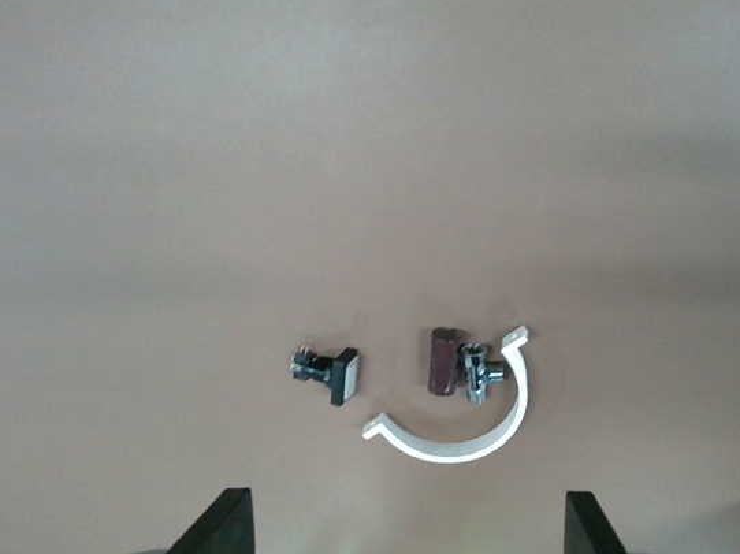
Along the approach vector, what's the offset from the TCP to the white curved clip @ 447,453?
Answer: Moving straight along its axis, the tool tip reaches the level of the white curved clip @ 447,453 after 38.1 centimeters.
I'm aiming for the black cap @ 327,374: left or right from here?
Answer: In the photo, the black cap @ 327,374 is found to the left of the gripper.
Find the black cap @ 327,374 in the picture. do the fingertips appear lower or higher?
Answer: The fingertips are lower in the picture.
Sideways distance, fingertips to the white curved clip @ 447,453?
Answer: Lining my fingers up with the white curved clip @ 447,453 takes a sideways move of 1.6 centimeters right.
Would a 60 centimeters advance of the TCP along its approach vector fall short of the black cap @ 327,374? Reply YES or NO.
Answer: NO
